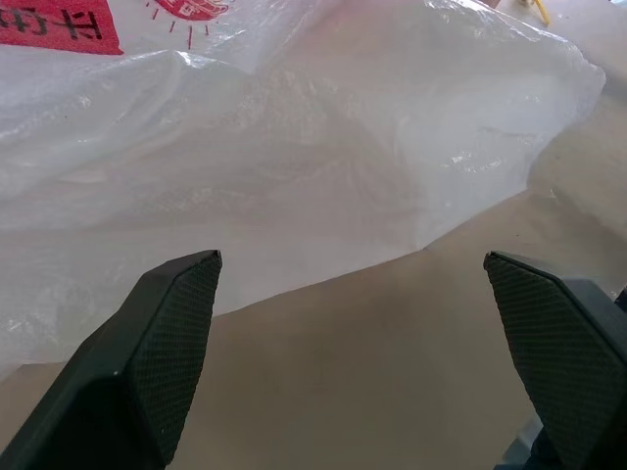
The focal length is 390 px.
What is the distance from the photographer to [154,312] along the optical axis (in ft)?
0.214

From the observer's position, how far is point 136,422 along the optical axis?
6.0cm

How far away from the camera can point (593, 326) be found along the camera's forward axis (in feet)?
0.209

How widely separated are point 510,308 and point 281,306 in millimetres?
83

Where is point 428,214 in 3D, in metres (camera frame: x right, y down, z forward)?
(0.060, -0.011, 0.198)

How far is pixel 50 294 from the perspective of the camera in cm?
12.6

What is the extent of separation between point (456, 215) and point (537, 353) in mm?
134

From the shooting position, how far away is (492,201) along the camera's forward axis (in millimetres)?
220

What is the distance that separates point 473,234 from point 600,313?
141 mm

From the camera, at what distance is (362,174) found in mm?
187

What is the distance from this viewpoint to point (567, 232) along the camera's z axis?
0.229m

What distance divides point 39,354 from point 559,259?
0.243 meters

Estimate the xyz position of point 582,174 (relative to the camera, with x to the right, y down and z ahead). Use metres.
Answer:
(0.192, -0.044, 0.270)

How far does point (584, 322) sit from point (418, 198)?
0.137m

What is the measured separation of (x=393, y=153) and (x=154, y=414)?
0.523 ft

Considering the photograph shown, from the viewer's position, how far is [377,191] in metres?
0.190

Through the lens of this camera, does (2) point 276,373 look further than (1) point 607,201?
No

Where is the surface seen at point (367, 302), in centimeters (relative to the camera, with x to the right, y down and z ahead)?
(2.4, 2.8, 16.3)

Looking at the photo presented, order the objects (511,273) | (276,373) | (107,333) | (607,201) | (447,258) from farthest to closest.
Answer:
(607,201) → (447,258) → (276,373) → (511,273) → (107,333)

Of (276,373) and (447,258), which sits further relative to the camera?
(447,258)

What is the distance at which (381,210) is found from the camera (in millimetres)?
189

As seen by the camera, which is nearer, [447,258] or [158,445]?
[158,445]

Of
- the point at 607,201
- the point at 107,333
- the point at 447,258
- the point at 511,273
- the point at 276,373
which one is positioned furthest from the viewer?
the point at 607,201
